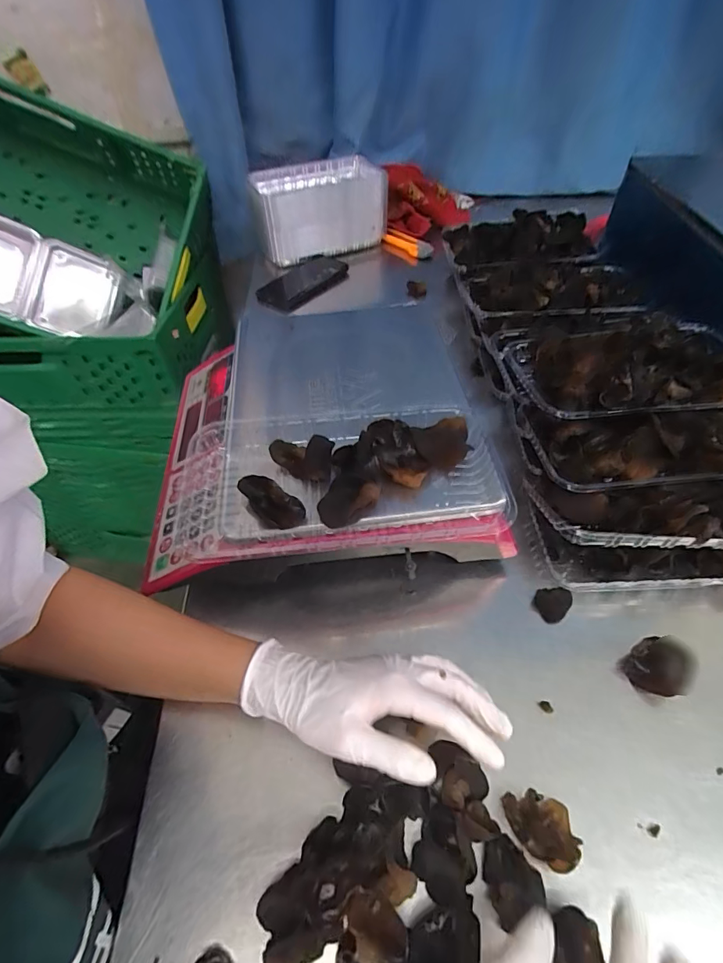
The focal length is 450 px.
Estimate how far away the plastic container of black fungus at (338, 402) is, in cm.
41.8
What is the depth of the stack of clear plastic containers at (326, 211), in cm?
87.5
